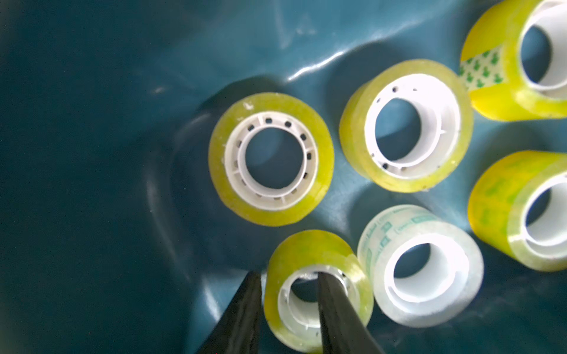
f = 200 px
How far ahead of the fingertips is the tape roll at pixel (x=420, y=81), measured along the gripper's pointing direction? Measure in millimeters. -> 25 millimeters
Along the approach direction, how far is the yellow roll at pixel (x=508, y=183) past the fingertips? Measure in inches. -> 0.5 inches
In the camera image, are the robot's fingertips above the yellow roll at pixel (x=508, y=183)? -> no
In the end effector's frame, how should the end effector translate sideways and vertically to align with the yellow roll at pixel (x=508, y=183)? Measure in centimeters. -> right 9.9 centimeters, up 4.4 centimeters
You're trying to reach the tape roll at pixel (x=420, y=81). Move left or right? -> right
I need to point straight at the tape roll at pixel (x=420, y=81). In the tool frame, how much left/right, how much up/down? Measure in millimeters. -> right 54 millimeters, up 82 millimeters
